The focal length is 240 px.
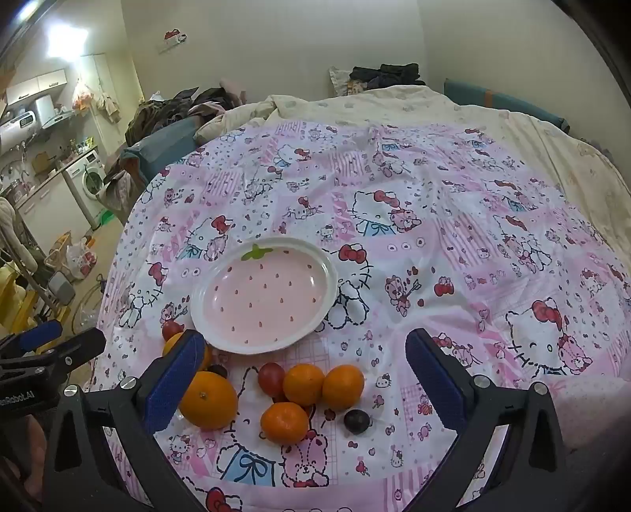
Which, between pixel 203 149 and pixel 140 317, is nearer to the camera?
pixel 140 317

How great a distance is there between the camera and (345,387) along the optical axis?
0.634 feet

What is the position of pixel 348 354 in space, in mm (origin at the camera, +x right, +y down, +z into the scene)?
(45, 98, 245)

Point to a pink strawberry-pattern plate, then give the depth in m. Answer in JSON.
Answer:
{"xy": [205, 319], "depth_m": 0.293}

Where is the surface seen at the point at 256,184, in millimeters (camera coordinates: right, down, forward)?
(-117, -183, 546)

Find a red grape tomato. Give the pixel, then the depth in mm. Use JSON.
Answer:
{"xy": [271, 379], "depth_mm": 222}

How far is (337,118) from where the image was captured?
86.1 centimetres

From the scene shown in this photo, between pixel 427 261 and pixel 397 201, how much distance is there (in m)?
0.15

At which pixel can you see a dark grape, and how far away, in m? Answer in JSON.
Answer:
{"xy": [357, 420], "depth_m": 0.180}

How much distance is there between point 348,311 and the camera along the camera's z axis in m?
0.28

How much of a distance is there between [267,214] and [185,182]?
0.958 feet

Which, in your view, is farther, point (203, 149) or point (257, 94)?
point (257, 94)

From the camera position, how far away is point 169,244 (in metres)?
0.42

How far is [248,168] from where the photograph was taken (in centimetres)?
60.0

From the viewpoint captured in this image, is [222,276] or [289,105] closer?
[222,276]

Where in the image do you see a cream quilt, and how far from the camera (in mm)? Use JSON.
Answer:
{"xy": [394, 106], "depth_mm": 963}

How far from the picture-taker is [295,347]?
263 mm

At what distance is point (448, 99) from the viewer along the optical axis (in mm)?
847

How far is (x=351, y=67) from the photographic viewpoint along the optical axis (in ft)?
4.00

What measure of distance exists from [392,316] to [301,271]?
5.61 inches

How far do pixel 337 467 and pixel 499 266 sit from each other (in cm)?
31.5
